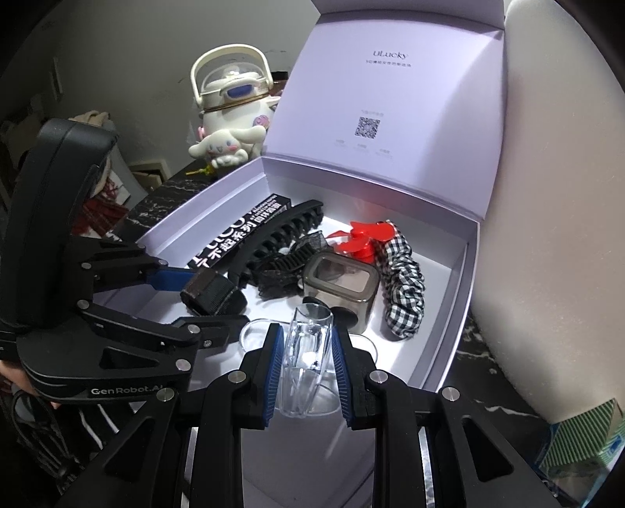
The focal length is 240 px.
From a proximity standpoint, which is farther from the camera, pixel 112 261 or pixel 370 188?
pixel 370 188

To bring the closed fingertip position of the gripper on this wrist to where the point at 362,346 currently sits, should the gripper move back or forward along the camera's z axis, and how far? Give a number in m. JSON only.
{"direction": "forward", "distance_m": 0.020}

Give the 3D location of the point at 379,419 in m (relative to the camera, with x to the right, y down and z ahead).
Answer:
(0.022, 0.047, 0.061)

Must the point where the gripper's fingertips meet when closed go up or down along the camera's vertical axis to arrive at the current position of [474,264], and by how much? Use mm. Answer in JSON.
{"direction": "up", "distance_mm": 38}

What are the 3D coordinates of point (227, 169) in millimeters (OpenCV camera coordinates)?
(-91, -110, 247)

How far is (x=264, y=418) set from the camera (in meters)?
0.062

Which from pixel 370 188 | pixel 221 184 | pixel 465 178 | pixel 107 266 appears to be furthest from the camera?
pixel 221 184

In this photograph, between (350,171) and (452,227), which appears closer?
(452,227)

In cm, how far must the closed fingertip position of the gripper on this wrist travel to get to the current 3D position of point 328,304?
2.0

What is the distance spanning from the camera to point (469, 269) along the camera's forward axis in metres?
0.125

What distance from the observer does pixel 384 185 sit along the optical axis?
6.93 inches

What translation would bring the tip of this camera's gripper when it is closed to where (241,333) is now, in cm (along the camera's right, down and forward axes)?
(-4.5, 0.7, 2.1)

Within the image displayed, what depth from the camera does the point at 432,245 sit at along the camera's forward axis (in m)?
0.181

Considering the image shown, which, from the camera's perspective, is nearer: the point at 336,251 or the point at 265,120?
the point at 336,251

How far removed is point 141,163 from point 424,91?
111.9 cm

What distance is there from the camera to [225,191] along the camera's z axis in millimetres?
219

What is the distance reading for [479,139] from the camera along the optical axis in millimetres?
129

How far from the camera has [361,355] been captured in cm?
9.1

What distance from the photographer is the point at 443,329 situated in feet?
0.407

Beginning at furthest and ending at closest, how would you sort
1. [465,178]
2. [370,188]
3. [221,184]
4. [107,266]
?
[221,184] → [370,188] → [465,178] → [107,266]

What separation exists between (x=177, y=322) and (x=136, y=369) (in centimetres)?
4.2

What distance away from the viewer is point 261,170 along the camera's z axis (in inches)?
9.59

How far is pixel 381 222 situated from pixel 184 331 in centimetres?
15.8

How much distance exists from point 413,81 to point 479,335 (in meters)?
0.216

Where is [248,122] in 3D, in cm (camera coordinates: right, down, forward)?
(-6.4, -15.3, 21.7)

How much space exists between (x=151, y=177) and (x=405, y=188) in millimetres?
1000

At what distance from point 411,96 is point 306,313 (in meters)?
0.189
